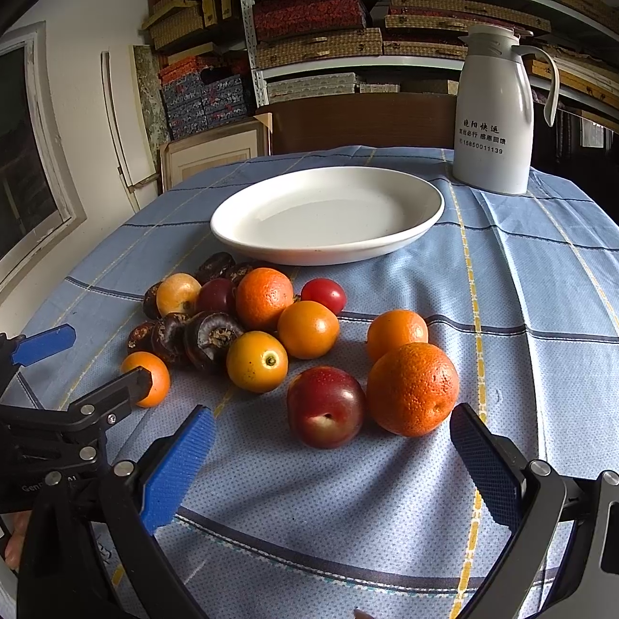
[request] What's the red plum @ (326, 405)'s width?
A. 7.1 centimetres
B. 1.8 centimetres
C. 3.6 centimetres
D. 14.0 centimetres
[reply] C. 3.6 centimetres
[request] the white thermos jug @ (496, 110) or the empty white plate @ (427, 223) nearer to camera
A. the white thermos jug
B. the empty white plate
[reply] B. the empty white plate
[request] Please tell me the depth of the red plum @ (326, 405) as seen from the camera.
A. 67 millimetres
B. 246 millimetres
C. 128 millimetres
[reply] C. 128 millimetres
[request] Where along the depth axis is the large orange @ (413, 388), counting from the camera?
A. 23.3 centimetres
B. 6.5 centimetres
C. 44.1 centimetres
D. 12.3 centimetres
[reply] D. 12.3 centimetres
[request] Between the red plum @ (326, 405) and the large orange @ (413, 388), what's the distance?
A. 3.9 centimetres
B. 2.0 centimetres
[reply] A. 3.9 centimetres
